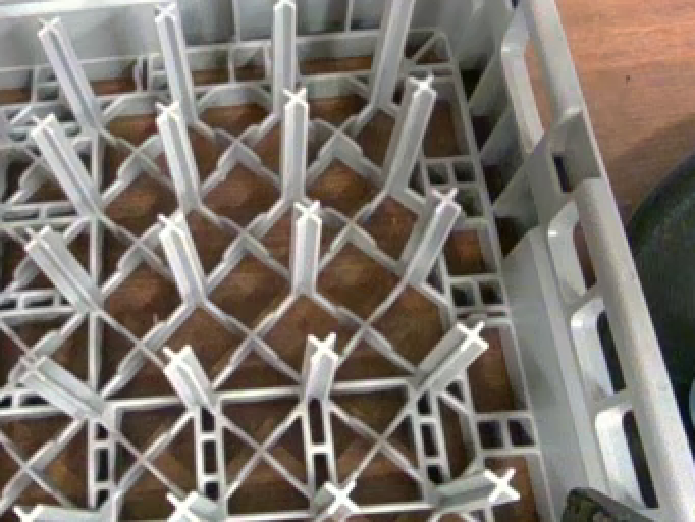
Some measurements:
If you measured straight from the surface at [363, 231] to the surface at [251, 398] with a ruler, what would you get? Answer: 0.099 m.
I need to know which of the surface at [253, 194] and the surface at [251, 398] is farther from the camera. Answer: The surface at [253, 194].
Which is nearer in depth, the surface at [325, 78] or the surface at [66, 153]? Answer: The surface at [66, 153].
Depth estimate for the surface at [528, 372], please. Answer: 0.316 m.
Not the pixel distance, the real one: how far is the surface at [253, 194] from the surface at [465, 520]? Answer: 0.190 m.
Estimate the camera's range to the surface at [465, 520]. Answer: 0.297 m.
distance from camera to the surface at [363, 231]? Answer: 0.335 m.
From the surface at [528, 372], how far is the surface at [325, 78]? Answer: 0.189 m.
